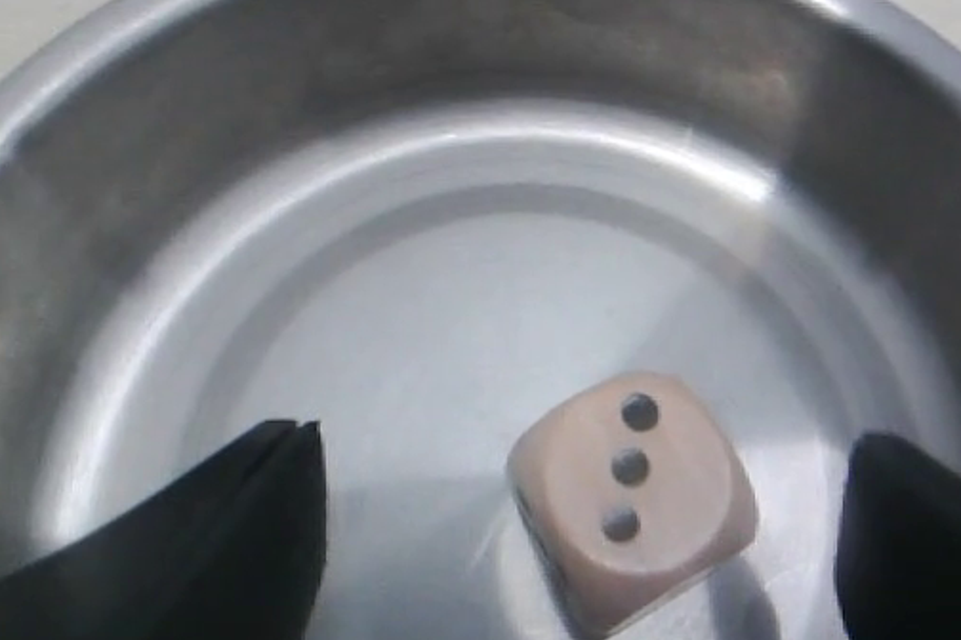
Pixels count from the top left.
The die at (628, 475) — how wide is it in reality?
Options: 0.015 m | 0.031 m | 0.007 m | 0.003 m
0.031 m
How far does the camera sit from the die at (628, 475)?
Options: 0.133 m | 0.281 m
0.133 m
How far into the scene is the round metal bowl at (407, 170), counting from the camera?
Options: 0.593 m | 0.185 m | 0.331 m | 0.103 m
0.185 m
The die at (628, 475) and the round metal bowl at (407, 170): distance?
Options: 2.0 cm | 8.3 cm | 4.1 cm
8.3 cm
